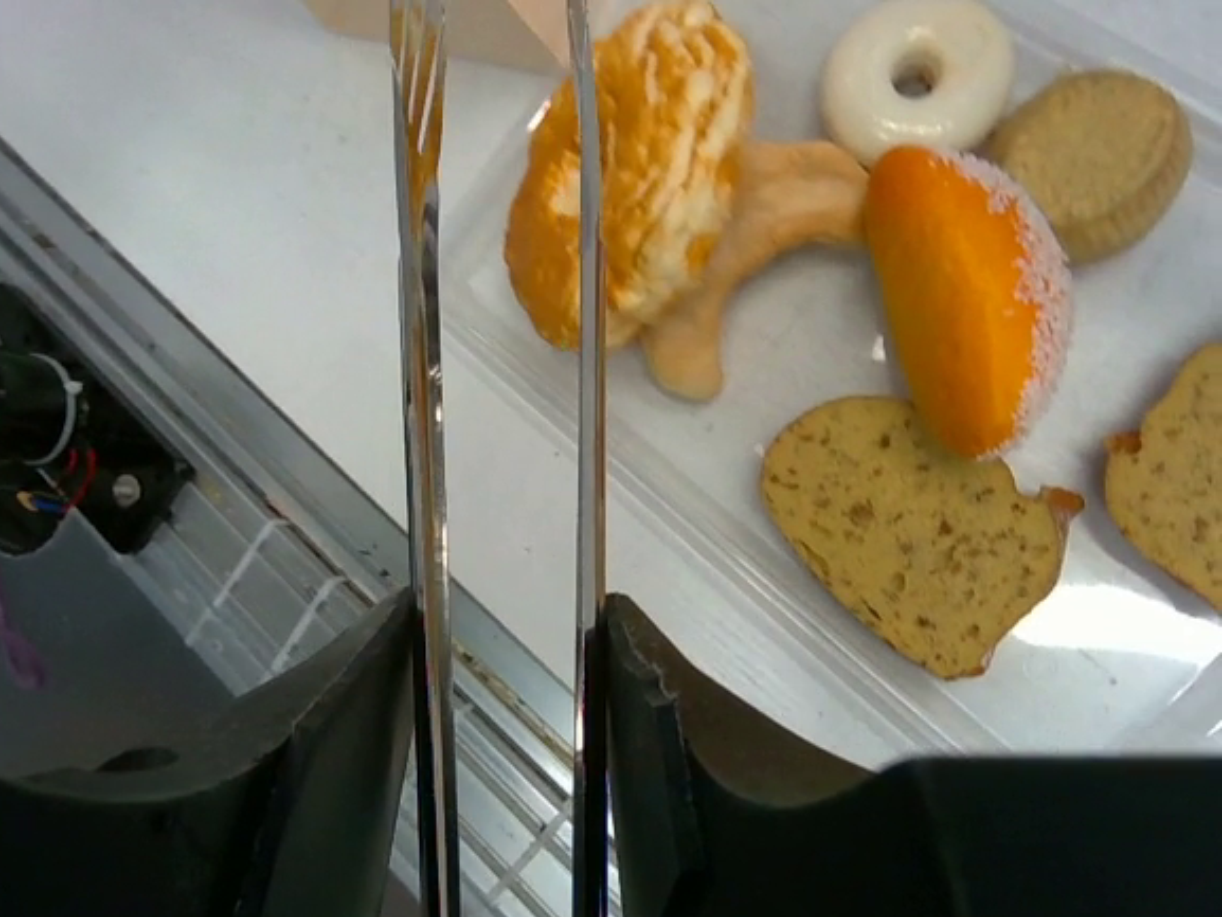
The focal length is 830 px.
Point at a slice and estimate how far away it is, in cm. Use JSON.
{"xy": [918, 534], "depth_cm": 31.5}
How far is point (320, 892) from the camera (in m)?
0.084
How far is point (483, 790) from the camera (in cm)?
41.0
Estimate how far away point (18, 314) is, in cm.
51.9
